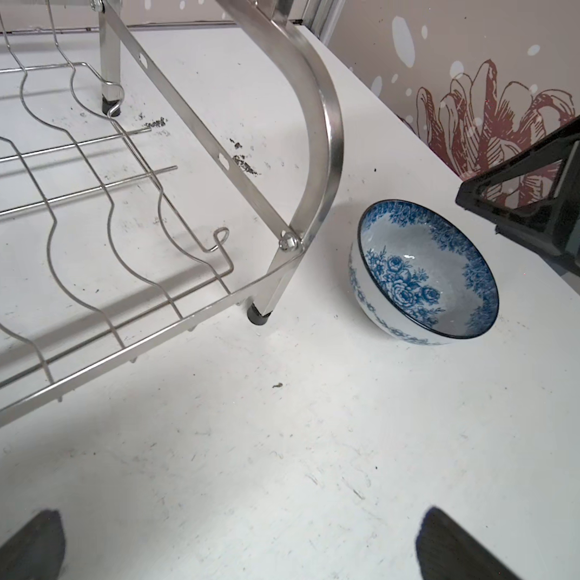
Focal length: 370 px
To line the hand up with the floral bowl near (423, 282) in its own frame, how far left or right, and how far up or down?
Go 16.4 centimetres right and 3.0 centimetres down.
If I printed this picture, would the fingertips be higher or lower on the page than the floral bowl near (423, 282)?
The fingertips are lower in the picture.
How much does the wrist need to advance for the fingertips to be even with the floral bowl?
Roughly 23.3 centimetres ahead of the tips.
